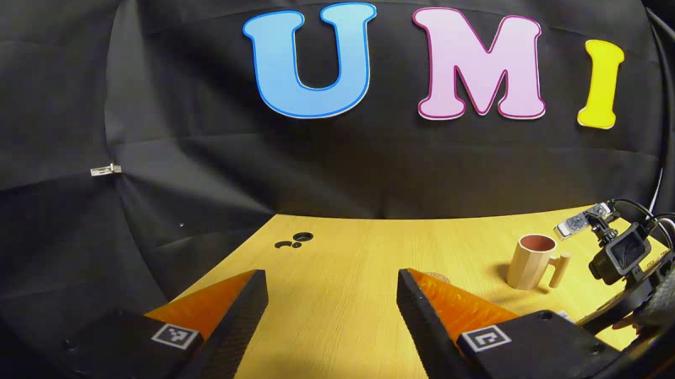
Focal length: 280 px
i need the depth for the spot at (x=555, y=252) Roughly 0.485 metres.
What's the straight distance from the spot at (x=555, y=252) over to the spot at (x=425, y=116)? Roughly 0.517 metres.
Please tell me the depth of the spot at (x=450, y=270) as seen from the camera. Roughly 0.520 metres.
